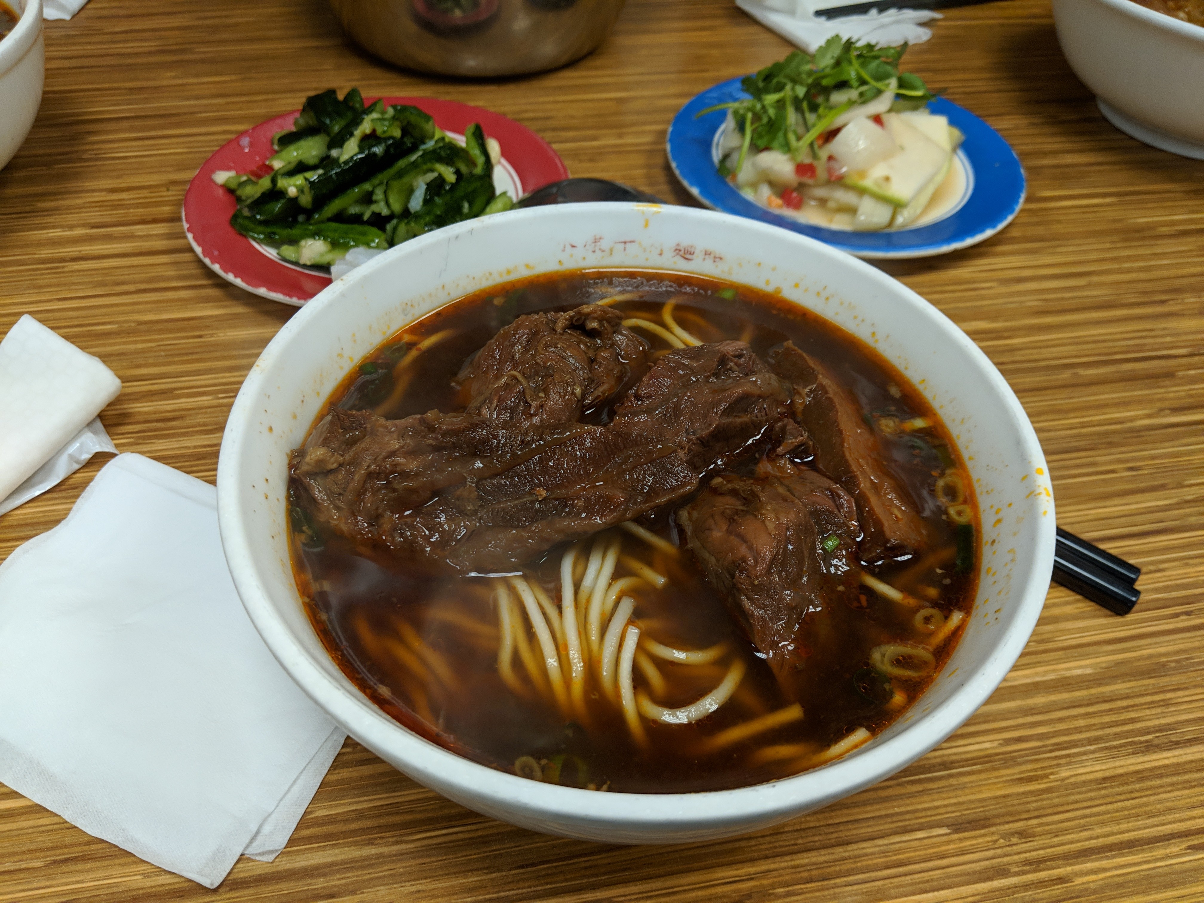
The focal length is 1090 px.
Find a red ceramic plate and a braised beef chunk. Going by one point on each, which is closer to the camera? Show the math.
Red ceramic plate: pixel (306, 282), depth ~ 36.5 cm
Braised beef chunk: pixel (607, 465), depth ~ 28.9 cm
Comparison: 28.9 < 36.5
Closer to the camera: braised beef chunk
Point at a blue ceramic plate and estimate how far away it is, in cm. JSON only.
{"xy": [909, 242], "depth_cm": 39.9}
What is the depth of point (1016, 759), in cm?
27.9
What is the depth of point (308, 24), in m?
0.518
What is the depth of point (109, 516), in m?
0.297
